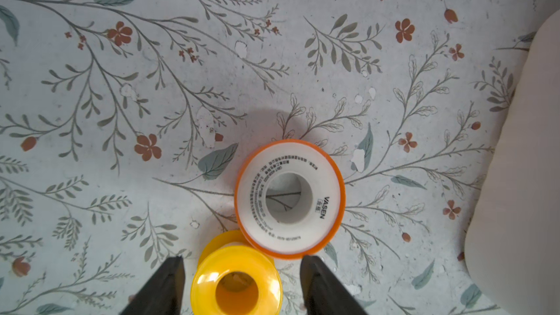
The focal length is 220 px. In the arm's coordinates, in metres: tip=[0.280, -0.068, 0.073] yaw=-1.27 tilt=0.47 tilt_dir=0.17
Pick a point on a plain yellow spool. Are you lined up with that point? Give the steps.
Plain yellow spool: pixel (235, 302)
Spot straight below the gripper: (244, 230)
Offset right in the picture ≈ -0.006 m
Offset up in the picture ≈ -0.049 m
Picture right, in the arm's axes = (cos(yaw), sin(yaw)) = (cos(-1.27), sin(-1.27)) = (0.296, -0.955)
Picture up, in the arm's axes = (-sin(yaw), cos(yaw)) = (0.955, 0.296)
Move = offset right × picture right + offset up × picture up = -0.006 × (0.296, -0.955) + (-0.049) × (0.955, 0.296) = (-0.049, -0.009) m
Target = tip + move = (0.280, -0.068) + (-0.049, -0.009) = (0.231, -0.077) m
Distance to move = √((-0.049)² + (-0.009)²) = 0.050 m
Lined up (within 0.02 m)? 0.050 ≥ 0.02, so no
